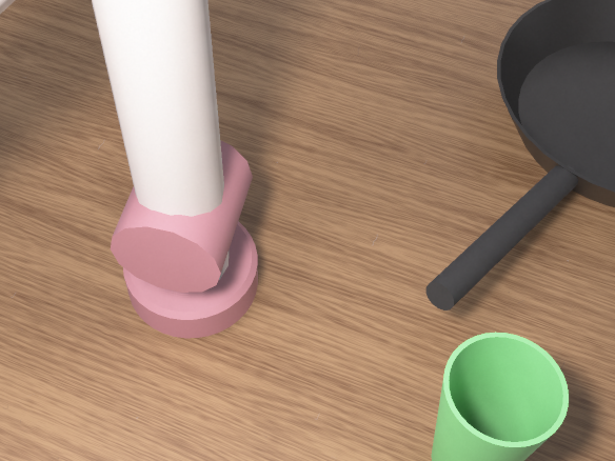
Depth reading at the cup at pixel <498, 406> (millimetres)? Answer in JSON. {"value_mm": 561}
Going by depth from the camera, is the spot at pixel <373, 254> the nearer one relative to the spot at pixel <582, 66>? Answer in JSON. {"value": true}
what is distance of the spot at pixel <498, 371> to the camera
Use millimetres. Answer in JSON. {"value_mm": 534}
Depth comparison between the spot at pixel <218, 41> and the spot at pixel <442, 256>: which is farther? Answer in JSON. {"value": "spot at pixel <218, 41>"}
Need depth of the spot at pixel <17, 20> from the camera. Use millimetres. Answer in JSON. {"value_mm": 805}
